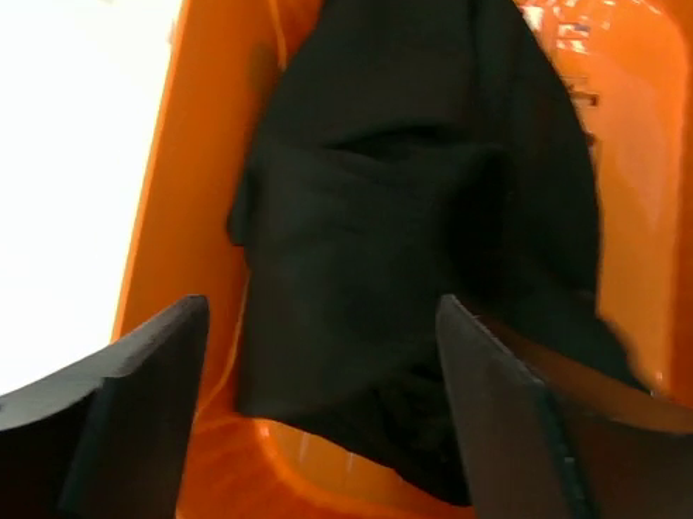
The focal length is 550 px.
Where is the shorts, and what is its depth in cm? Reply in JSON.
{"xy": [414, 220], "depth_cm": 24.2}
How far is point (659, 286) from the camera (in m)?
0.313
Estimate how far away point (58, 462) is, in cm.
6.8
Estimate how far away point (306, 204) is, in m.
0.251
